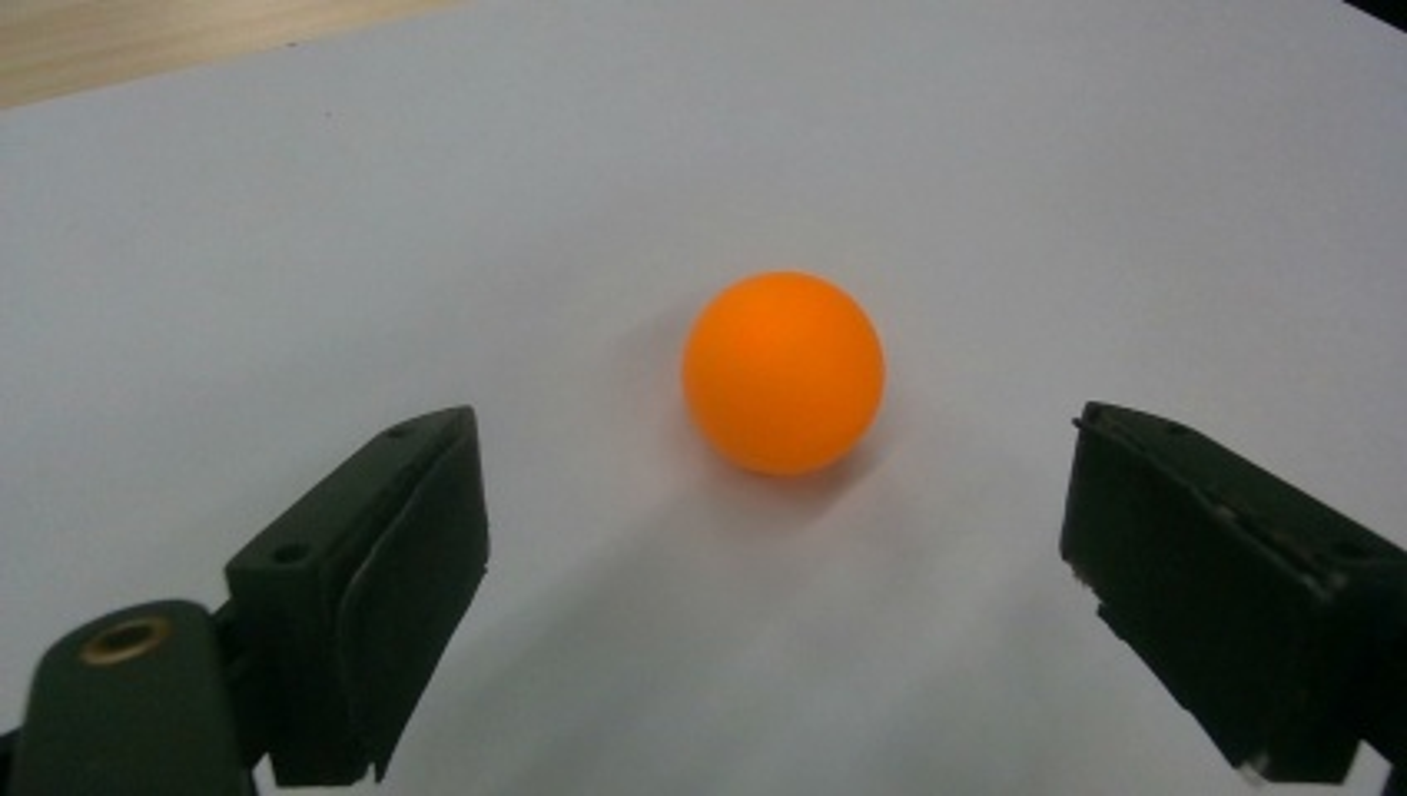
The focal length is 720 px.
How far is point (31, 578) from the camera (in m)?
0.124
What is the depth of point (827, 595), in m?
0.141
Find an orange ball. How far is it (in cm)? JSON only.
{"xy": [788, 373], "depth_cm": 12.9}
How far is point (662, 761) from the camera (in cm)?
12.1
